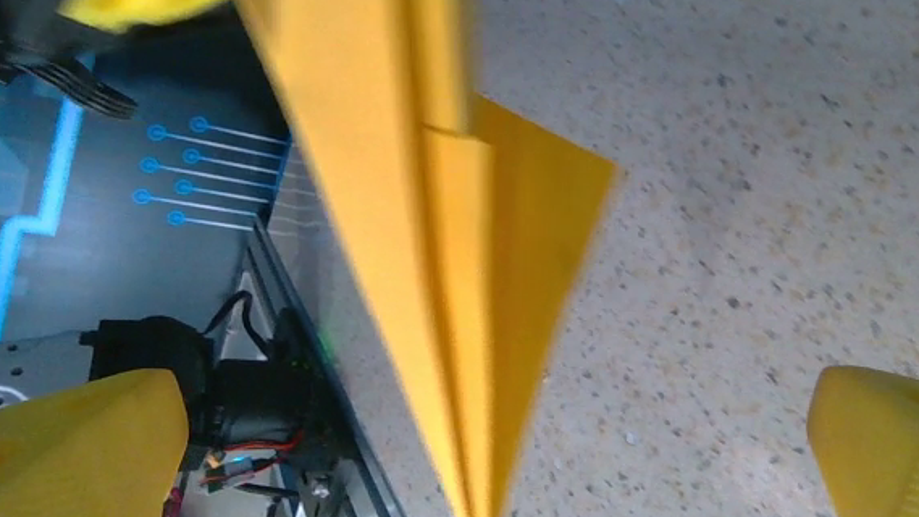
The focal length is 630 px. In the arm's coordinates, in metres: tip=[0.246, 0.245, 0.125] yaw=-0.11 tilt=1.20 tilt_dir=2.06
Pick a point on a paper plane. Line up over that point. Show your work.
Paper plane: pixel (435, 257)
Going straight down, the gripper lands at: (890, 414)
Gap right in the picture: about -0.016 m
Gap up in the picture: about 0.026 m
Picture right, in the arm's axes = (cos(yaw), sin(yaw)) = (cos(-0.11), sin(-0.11)) = (0.994, -0.110)
Picture up, in the arm's axes = (-sin(yaw), cos(yaw)) = (0.110, 0.994)
Move = gap right * picture right + gap up * picture up = -0.016 * (0.994, -0.110) + 0.026 * (0.110, 0.994) = (-0.013, 0.028) m
Target = tip + move = (0.246, 0.245) + (-0.013, 0.028) = (0.233, 0.273) m
Length of the move = sqrt((-0.013)^2 + 0.028^2) = 0.031 m
Lined up before the move (within 0.02 m)? 0.031 >= 0.02, so no
